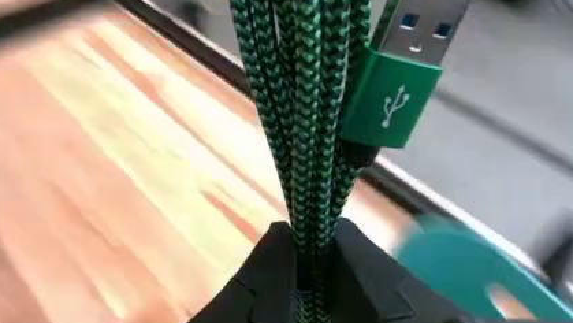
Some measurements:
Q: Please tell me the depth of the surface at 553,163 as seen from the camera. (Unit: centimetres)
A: Around 176.5 cm.
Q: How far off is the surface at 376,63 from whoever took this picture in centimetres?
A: Somewhere near 8.2 cm.
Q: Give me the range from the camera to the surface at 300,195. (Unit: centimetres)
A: The camera is 8.9 cm from the surface at 300,195.
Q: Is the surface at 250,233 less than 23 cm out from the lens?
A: No
